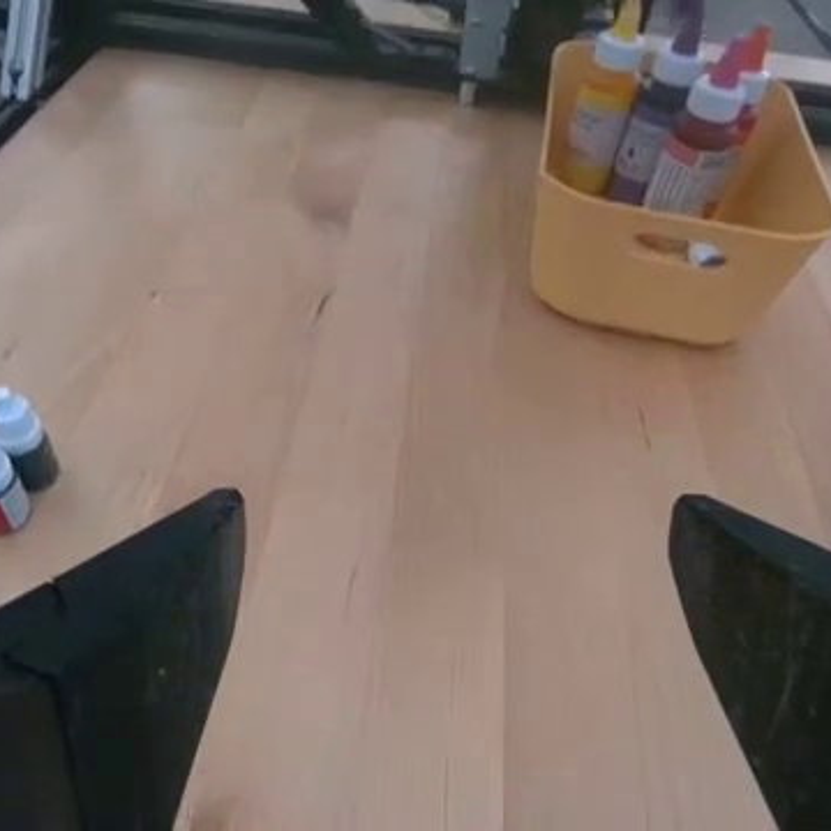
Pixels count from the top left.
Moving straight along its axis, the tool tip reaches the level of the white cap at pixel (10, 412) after 15.8cm.
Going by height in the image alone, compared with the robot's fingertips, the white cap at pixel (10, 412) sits higher.
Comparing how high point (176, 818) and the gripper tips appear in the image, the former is lower.
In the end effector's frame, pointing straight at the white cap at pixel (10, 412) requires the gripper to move down.
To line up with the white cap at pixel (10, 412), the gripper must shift left.
